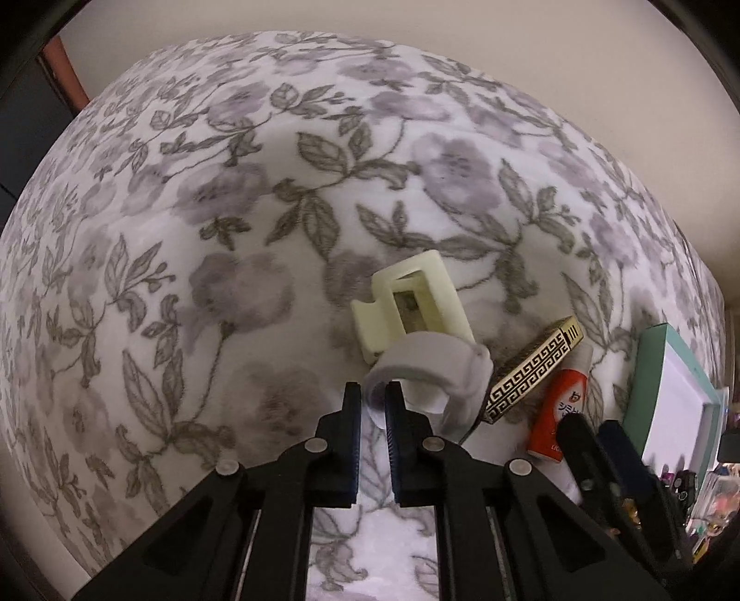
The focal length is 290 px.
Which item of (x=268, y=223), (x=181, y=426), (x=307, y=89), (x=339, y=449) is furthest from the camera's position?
(x=307, y=89)

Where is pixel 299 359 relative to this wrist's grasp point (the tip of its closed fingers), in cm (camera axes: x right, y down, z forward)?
(-3.4, -1.4, 0.6)

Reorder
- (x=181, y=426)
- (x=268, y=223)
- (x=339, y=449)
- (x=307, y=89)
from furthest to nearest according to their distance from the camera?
(x=307, y=89) → (x=268, y=223) → (x=181, y=426) → (x=339, y=449)

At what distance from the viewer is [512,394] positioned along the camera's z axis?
11.9 cm

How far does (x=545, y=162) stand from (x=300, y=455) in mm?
264

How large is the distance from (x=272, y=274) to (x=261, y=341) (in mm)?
36

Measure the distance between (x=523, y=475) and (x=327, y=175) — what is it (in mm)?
180

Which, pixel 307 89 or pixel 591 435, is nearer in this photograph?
pixel 591 435

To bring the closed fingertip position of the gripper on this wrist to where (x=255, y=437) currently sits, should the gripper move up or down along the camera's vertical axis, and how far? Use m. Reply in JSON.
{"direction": "down", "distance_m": 0.025}

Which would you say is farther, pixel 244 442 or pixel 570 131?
pixel 570 131

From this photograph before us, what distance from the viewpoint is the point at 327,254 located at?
0.491 ft

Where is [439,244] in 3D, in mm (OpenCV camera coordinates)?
(40, -42, 155)

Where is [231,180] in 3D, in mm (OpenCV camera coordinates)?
(-93, -93, 159)

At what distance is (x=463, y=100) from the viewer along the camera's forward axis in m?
0.19

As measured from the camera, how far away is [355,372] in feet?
0.45

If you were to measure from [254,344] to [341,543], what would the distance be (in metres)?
0.12

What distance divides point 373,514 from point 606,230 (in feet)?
0.89

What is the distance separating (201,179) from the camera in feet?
0.52

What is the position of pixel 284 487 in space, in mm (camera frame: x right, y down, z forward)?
(-21, 42, 60)

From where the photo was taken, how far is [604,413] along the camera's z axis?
0.14 m

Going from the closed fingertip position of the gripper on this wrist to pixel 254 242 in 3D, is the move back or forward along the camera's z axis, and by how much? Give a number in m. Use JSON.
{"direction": "forward", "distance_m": 0.019}

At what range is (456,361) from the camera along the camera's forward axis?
99mm

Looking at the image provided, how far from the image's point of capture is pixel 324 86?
187mm

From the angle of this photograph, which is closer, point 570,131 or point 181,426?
point 181,426

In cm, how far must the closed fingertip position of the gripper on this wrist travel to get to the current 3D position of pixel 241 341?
7.0

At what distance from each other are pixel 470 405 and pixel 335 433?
5.1 cm

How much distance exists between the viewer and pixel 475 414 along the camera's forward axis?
0.332 feet
